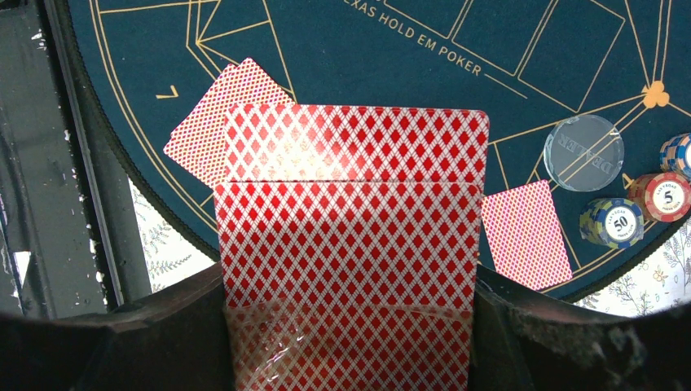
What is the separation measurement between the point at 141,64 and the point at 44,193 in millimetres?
128

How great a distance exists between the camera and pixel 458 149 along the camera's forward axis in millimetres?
83

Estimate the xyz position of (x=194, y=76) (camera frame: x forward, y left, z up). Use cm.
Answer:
(27.5, 12.2, 9.6)

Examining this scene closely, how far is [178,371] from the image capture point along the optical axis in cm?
6.7

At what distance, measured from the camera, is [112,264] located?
285 mm

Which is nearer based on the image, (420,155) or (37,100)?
(420,155)

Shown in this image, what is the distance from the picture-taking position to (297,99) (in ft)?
0.919

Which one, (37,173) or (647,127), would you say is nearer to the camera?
(37,173)

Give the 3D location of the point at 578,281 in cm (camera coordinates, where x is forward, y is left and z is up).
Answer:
(29.7, -19.5, -7.0)

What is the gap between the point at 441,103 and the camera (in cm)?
28.6

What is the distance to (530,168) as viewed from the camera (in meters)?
0.292

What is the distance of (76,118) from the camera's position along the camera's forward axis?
0.281 m

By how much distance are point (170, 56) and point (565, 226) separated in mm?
351

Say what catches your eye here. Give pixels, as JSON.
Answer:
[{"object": "clear dealer disc", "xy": [583, 151]}]

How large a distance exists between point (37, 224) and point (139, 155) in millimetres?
98

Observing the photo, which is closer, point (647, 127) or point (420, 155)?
point (420, 155)

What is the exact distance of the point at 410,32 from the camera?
284mm

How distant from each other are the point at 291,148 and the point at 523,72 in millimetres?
275
